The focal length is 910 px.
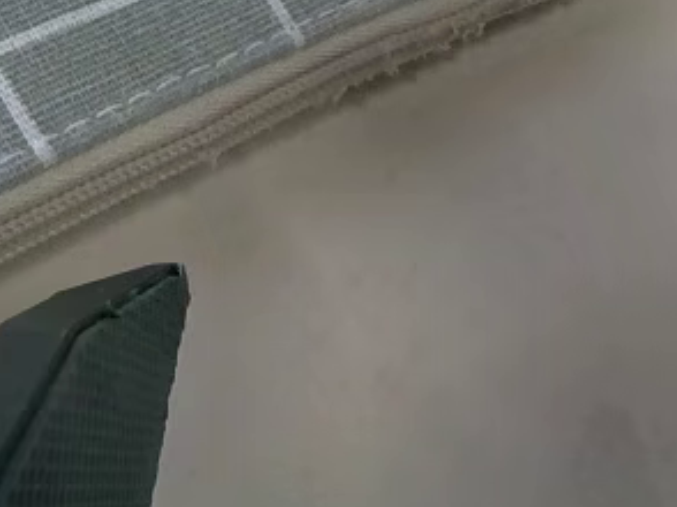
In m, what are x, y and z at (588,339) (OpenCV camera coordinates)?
(0.036, 0.012, 0.129)

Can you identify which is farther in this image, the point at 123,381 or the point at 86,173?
the point at 86,173

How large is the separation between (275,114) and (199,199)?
18 mm

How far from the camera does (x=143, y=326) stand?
0.09m

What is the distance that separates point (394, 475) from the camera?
12.0 cm

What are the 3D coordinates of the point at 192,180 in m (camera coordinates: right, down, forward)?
(-0.023, -0.011, 0.145)

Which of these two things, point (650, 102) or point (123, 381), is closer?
point (123, 381)

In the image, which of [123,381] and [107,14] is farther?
[107,14]

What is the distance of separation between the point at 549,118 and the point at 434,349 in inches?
1.83

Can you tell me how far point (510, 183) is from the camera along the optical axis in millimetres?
143

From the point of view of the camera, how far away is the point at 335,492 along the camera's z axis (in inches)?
4.69

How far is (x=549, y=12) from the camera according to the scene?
6.29 inches

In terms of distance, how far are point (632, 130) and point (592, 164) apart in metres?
0.01

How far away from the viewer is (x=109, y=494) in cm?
8.0

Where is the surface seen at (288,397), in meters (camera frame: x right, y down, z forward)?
(-0.007, 0.020, 0.125)

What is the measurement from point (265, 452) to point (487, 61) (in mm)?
77

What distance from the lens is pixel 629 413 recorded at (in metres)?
0.12

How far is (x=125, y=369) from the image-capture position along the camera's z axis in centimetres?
8.5

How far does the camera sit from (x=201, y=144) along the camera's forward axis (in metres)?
0.13
